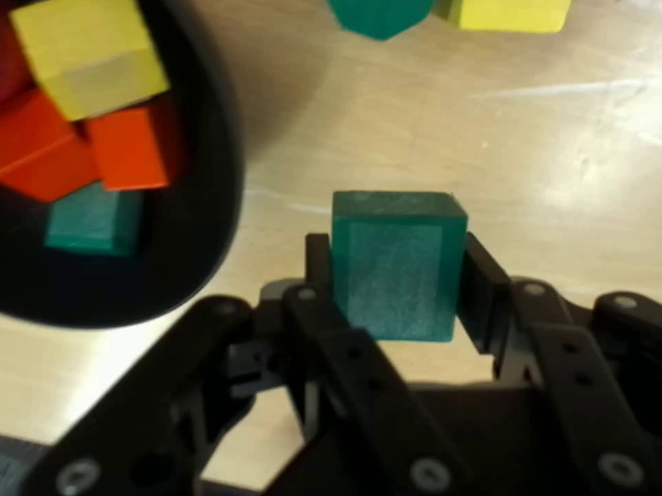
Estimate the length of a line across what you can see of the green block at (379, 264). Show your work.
Real span ≈ 3.7 cm
Edges: (331, 263), (461, 268)
Span in pixels = √((461 - 331)² + (268 - 263)²) = 130 px
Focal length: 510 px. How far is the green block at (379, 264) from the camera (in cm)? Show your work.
Depth = focal length × real span / span in pixels = 510 × 3.7 / 130 = 14.5 cm
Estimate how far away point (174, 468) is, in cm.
8.2
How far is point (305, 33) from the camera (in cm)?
20.6
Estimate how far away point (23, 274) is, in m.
0.23
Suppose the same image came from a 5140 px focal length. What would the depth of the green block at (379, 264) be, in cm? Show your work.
Depth = focal length × real span / span in pixels = 5140 × 3.7 / 130 = 146.3 cm
